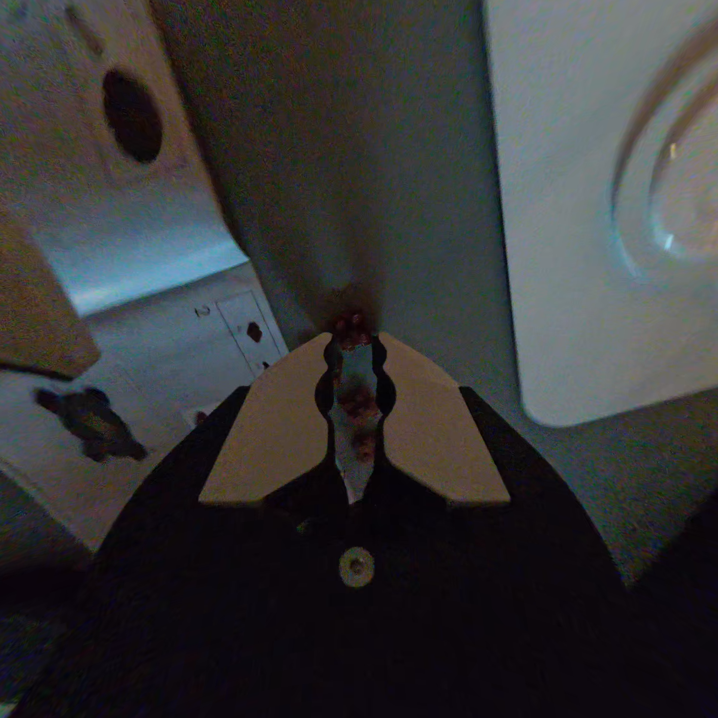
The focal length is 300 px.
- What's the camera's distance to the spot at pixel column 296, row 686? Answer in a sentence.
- Seen from the camera, the spot at pixel column 296, row 686 lies at a depth of 3.8 centimetres.
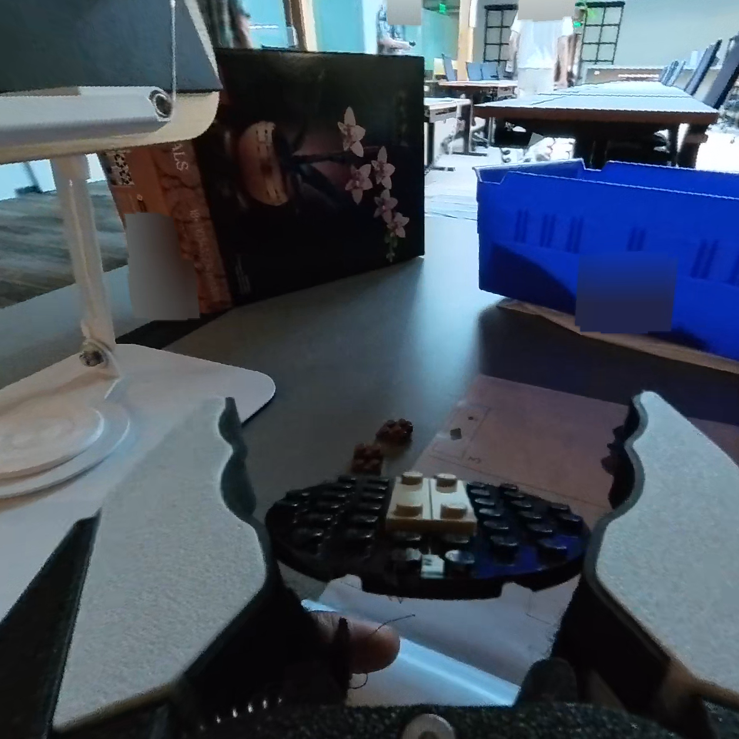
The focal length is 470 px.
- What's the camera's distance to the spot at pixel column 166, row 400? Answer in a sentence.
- Seen from the camera, the spot at pixel column 166, row 400 lies at a depth of 32.2 centimetres.
